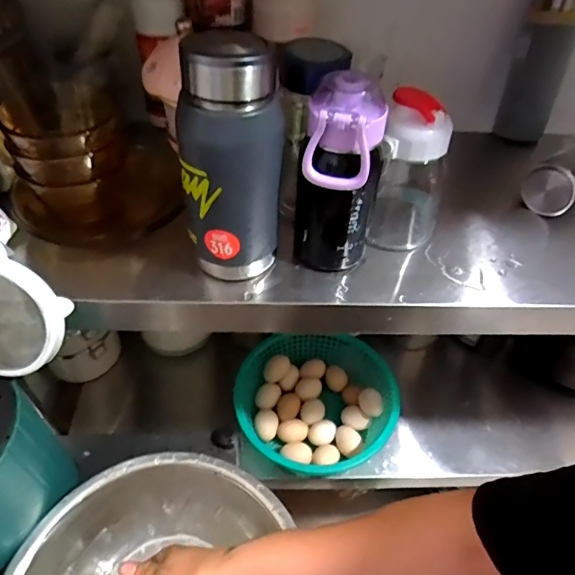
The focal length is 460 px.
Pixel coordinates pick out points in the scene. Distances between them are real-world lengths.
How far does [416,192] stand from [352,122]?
0.205 m

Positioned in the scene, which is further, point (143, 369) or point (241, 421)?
point (143, 369)

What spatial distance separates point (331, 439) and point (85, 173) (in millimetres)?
583

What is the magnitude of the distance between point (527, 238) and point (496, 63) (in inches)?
12.01

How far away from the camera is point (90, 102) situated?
48.1 cm

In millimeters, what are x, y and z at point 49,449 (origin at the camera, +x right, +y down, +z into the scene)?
(-265, 181, 517)

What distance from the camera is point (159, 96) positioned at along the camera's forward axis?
0.498 metres

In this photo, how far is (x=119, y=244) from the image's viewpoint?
51.8 cm

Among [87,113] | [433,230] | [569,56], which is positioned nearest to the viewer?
[87,113]

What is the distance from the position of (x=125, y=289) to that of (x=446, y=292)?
0.356 meters

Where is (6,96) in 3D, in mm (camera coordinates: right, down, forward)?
(-314, -214, 520)

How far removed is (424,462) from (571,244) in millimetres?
627

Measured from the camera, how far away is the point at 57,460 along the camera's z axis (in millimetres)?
540

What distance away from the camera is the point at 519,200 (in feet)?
1.942

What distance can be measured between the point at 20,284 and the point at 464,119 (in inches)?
30.17

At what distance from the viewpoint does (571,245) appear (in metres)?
0.572

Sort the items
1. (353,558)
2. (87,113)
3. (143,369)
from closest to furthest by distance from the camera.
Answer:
(353,558) → (87,113) → (143,369)

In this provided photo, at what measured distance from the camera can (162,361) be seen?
3.156 ft

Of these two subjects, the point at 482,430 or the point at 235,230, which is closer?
the point at 235,230

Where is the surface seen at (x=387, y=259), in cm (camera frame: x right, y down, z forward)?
(11.4, -3.2, 52.6)

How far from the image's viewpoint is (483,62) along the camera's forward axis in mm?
702

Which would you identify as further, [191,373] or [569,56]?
[191,373]

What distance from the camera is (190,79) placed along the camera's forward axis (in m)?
0.360
